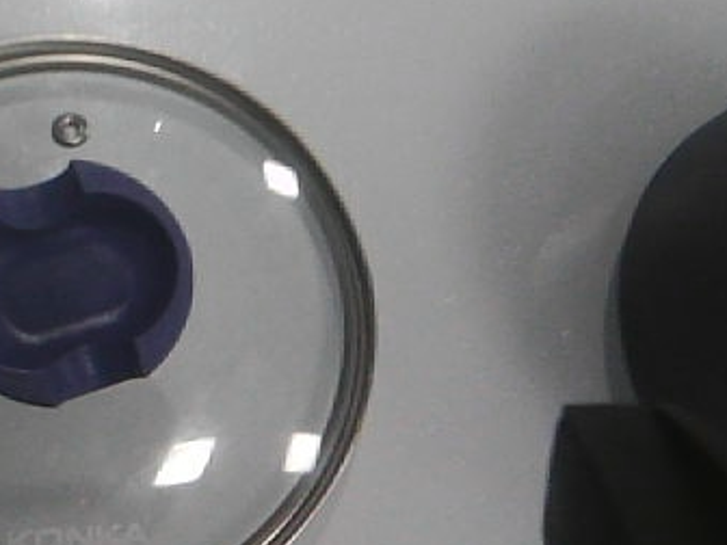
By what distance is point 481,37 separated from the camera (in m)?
0.36

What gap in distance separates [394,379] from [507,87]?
106mm

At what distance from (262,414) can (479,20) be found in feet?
0.50

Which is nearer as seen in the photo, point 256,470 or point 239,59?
point 256,470

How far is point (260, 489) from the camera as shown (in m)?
0.31

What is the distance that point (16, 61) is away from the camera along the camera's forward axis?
319mm

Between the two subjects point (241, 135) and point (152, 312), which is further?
point (241, 135)

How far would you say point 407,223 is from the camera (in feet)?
1.11

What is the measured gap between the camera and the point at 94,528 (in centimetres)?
29.5

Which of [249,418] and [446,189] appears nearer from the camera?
[249,418]

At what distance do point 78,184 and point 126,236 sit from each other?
0.057 feet

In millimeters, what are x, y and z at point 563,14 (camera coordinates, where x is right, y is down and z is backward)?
(68, -88, -367)

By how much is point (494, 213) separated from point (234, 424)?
107 mm

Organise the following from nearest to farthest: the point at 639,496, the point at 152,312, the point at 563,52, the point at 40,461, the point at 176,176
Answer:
the point at 639,496, the point at 152,312, the point at 40,461, the point at 176,176, the point at 563,52

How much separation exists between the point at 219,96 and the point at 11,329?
0.12m

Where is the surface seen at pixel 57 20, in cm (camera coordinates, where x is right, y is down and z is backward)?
(-9.7, -8.0, -32.6)

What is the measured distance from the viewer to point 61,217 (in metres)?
0.26

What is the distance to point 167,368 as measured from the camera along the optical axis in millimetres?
310

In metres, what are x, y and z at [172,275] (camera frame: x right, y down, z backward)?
(-0.047, 0.001, -0.256)

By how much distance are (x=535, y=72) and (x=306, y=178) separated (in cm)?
8.8

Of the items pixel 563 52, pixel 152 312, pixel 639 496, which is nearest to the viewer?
pixel 639 496

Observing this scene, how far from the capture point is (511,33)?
0.36 metres

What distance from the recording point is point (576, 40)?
1.198ft
